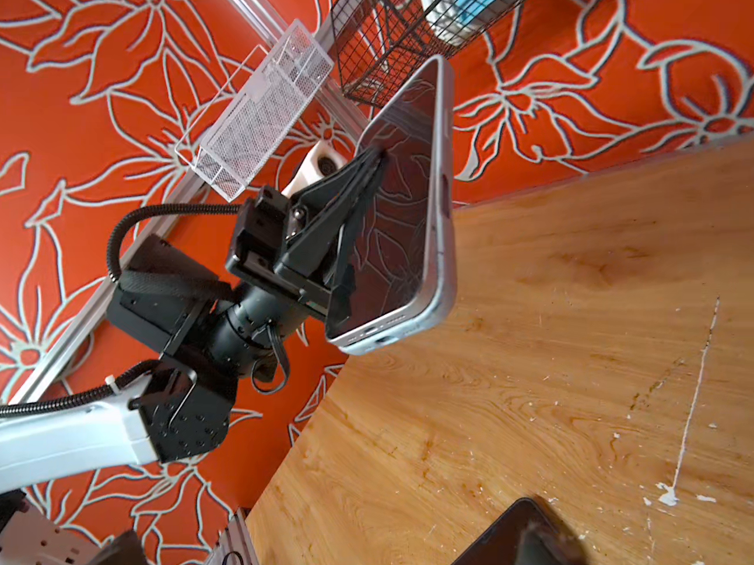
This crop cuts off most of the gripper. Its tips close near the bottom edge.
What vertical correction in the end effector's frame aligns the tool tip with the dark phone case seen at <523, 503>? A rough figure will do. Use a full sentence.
The TCP, moving up or down in the end effector's frame to center on the dark phone case seen at <523, 503>, needs to go 21 cm down.
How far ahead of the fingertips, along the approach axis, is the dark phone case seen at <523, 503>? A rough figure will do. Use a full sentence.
Counting only the direction the gripper points, the dark phone case seen at <523, 503> is ahead of the jaw tips by 19 cm.
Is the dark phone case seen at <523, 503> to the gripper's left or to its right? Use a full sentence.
Measured against the claw, the dark phone case seen at <523, 503> lies right.
